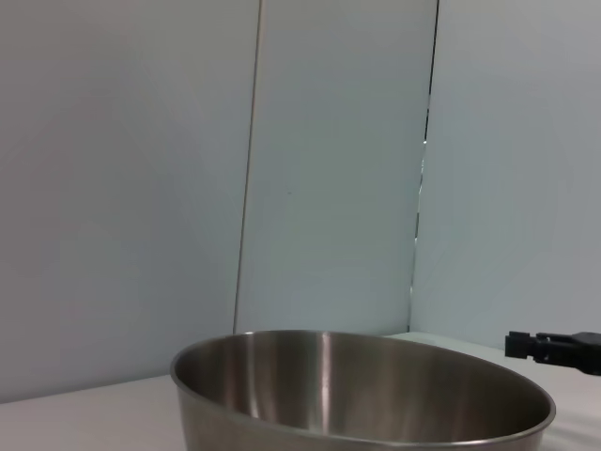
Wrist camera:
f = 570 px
pixel of the white panelled wall = x=329, y=169
the spot at x=146, y=344 distance from lens = 59 centimeters.
